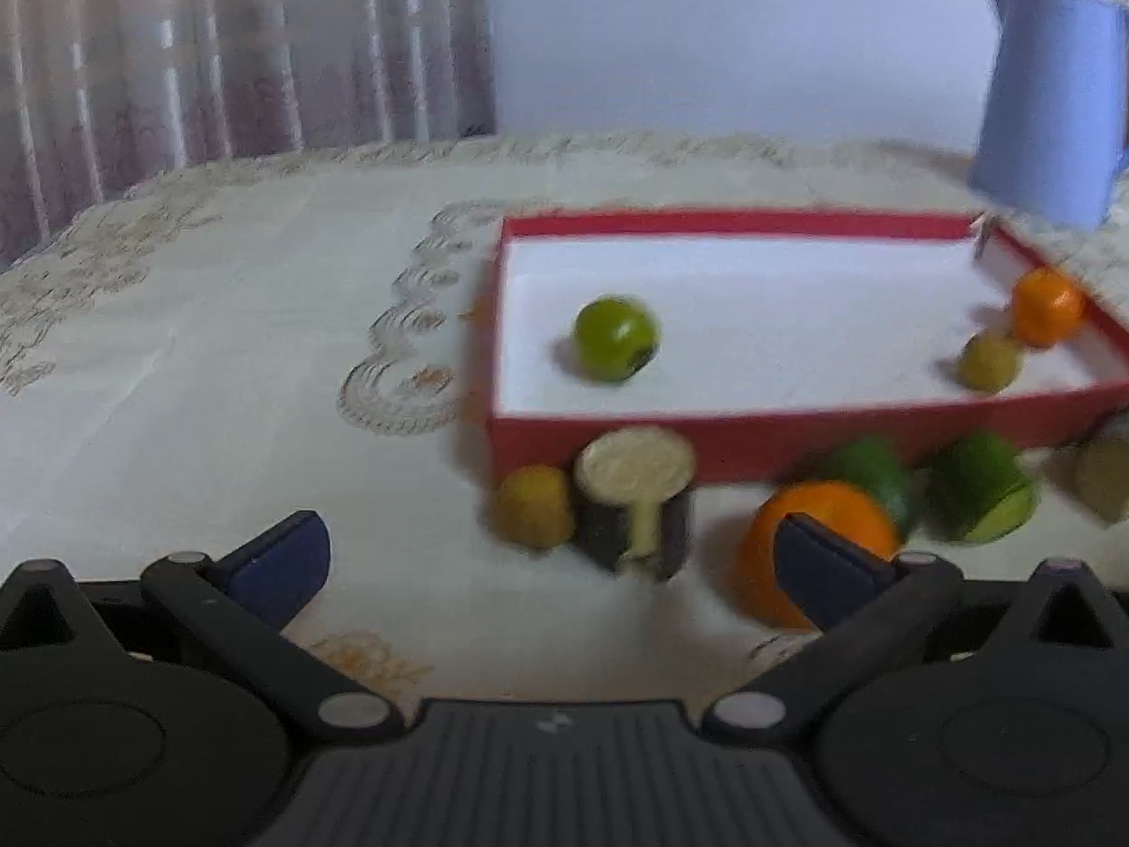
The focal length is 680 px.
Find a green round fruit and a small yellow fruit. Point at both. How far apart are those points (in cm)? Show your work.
Green round fruit: pixel (614, 336), depth ≈ 27.2 cm
Small yellow fruit: pixel (534, 500), depth ≈ 20.2 cm
Gap in the image plane ≈ 5.9 cm
Depth gap = 27.2 - 20.2 = 7.0 cm
Total distance = √(gap in the image plane² + depth gap²) = √(5.9² + 7.0²) = 9.2 cm
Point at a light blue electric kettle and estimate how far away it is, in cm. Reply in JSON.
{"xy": [1052, 156], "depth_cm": 47.7}
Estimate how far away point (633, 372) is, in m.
0.282
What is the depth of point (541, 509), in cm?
20.2
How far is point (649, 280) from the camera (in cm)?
36.9
